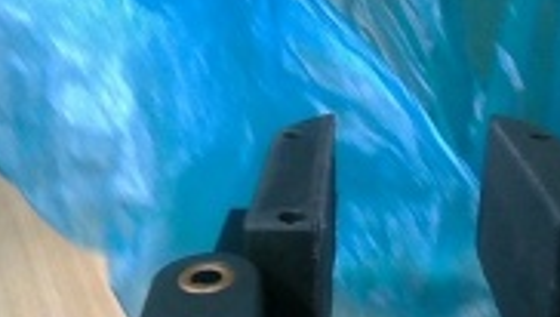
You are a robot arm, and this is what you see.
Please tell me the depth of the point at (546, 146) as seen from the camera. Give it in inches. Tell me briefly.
Somewhere near 3.6 inches.
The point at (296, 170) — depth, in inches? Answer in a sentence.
I'd say 3.5 inches.
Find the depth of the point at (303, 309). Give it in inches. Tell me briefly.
Somewhere near 3.0 inches.
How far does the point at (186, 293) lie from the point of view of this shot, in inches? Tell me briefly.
Depth: 2.7 inches.
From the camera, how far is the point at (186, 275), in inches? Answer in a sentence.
I'd estimate 2.8 inches.
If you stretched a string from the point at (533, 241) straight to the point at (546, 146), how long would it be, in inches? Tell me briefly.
Around 0.7 inches, point to point.
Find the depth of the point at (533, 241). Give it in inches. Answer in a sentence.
Its depth is about 3.2 inches.
